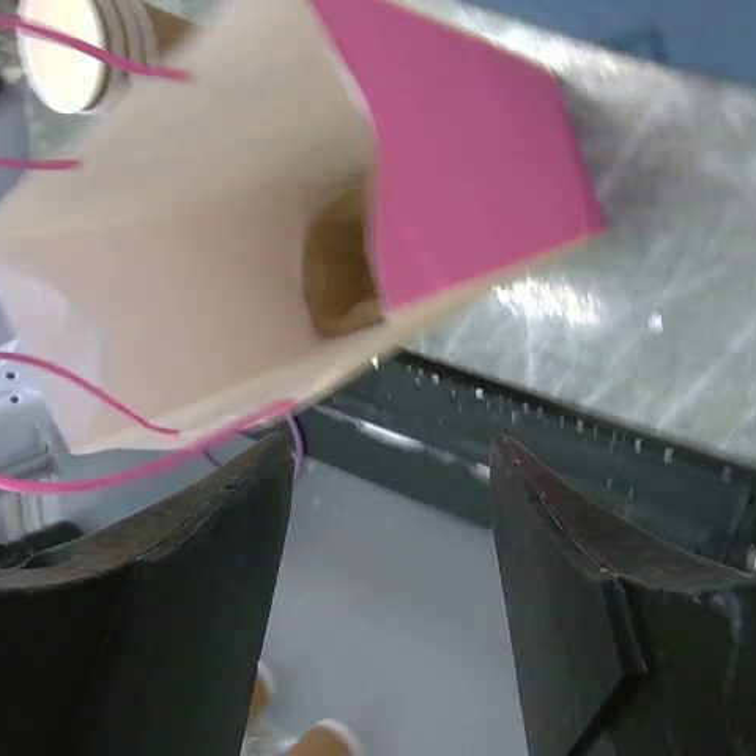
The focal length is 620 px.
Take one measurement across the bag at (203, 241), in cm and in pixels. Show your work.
True size ≈ 28.5 cm
Edge pixels: (24, 348), (515, 58)
Size in pixels = √((515 − 24)² + (348 − 58)²) = 570 px
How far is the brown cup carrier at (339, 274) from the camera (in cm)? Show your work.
True size ≈ 9.5 cm
Edge pixels: (331, 203), (347, 332)
Size in pixels = √((347 − 331)² + (332 − 203)²) = 130 px
Distance = focal length × true size ÷ size in pixels = 620 × 9.5 ÷ 130 = 45.3 cm
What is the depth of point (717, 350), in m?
0.39
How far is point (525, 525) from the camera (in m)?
0.10
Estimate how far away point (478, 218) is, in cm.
24.2
